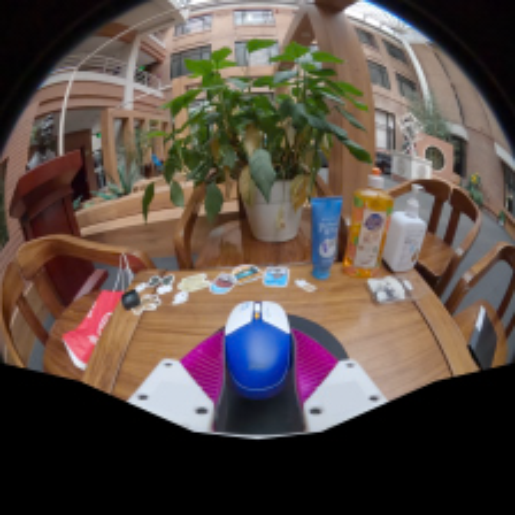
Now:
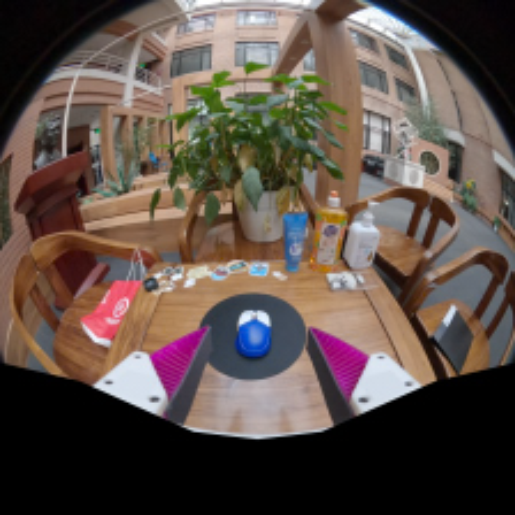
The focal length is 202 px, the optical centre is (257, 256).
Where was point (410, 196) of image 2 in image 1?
[430, 189]
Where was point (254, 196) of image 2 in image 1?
[265, 184]
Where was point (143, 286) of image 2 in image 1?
[121, 301]
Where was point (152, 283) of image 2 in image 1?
[133, 299]
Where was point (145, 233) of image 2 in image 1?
[145, 236]
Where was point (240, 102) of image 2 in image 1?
[242, 80]
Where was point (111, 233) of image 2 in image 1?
[107, 237]
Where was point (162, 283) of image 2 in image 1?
[144, 299]
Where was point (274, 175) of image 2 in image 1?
[287, 161]
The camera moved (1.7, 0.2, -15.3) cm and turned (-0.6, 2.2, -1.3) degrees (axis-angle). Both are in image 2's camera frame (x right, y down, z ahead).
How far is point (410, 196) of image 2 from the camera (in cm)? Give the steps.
Same point in image 1: (430, 189)
Lens distortion: too large to triangulate
Depth by eye ≈ 106.4 cm
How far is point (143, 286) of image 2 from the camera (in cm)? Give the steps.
Same point in image 1: (121, 301)
Lens distortion: too large to triangulate
Depth by eye ≈ 46.7 cm
